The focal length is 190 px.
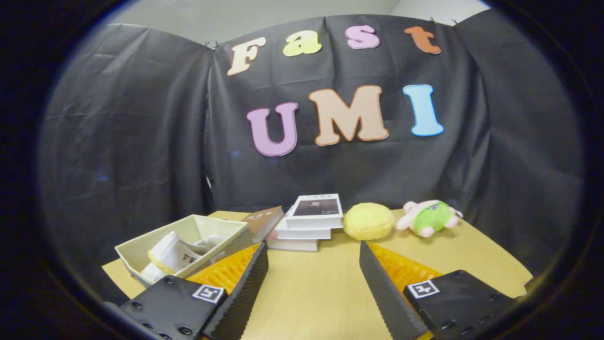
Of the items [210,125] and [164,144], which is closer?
[164,144]

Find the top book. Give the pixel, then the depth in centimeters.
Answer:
(316, 207), 62.6 centimeters

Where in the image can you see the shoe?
(174, 253)

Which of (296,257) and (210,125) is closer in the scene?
(296,257)

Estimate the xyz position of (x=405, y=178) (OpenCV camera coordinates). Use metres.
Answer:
(0.521, 0.048, 0.843)

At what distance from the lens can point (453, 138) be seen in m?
0.689

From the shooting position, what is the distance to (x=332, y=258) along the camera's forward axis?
1.508ft

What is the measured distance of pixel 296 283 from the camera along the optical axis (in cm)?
35.9

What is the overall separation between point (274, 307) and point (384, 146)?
35.43 inches

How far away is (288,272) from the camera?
16.08 inches

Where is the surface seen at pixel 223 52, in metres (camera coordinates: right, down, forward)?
(-0.648, -1.072, 1.106)

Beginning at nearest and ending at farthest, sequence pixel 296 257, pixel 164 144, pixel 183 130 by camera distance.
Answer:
1. pixel 296 257
2. pixel 164 144
3. pixel 183 130

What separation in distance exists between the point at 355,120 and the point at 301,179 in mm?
472

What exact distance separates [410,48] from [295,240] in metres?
1.259

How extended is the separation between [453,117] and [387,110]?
14.50 inches

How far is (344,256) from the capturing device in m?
0.461

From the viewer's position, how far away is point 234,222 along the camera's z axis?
0.386m

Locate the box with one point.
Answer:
[134, 249]

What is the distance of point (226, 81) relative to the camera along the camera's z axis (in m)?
1.112

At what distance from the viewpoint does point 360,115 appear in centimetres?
89.7
